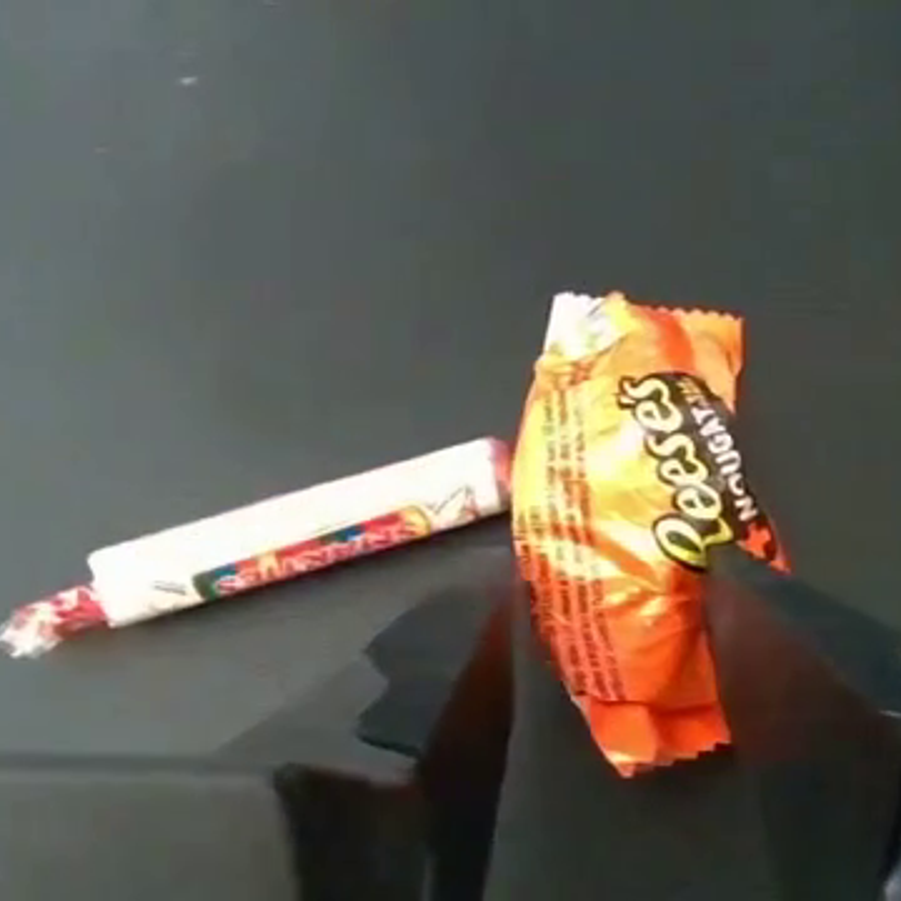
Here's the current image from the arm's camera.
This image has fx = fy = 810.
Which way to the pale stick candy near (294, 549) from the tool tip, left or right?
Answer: left
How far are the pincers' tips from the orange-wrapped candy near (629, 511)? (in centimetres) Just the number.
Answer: 1.2
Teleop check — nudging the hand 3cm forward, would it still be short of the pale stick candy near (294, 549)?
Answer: no
